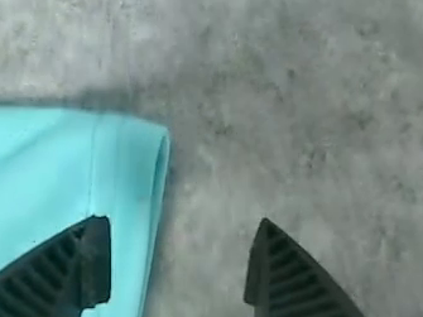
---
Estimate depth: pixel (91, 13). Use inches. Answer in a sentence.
I'd estimate 5.8in.
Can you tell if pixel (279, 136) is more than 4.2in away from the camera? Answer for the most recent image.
Yes
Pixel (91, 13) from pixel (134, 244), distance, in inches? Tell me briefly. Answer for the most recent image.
Close to 2.5in.
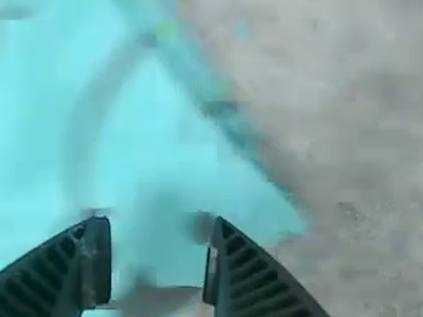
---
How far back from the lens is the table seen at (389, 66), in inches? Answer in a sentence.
I'd estimate 7.5in.
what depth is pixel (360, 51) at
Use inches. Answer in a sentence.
I'd say 7.3in.
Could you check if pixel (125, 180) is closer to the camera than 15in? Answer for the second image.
Yes
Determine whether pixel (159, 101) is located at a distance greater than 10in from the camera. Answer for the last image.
No
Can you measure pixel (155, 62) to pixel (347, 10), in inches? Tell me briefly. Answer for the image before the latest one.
Roughly 2.1in in a straight line.
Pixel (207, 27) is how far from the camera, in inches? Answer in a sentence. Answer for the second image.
Pixel (207, 27) sits about 6.7in away.
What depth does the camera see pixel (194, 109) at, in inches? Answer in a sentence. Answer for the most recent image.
The depth is 6.9in.
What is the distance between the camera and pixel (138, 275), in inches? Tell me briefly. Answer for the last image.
7.1in.
